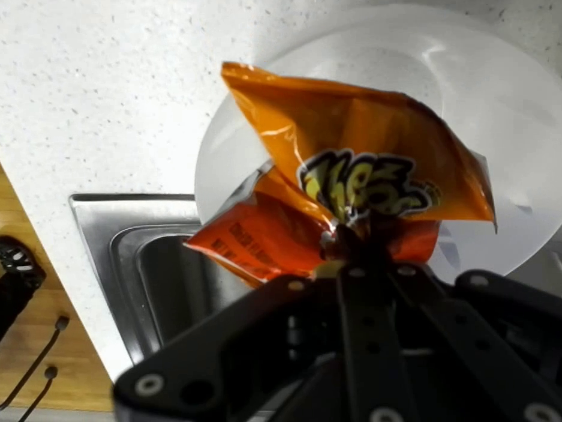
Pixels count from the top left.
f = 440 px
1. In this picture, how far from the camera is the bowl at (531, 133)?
~24.6 centimeters.
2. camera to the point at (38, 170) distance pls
~34.3 centimeters.
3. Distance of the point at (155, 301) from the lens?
~46.8 centimeters.
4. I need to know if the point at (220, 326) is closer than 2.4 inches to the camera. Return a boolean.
False
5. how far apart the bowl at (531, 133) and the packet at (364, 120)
~16.0 centimeters.
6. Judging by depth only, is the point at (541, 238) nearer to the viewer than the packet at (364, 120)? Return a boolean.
False
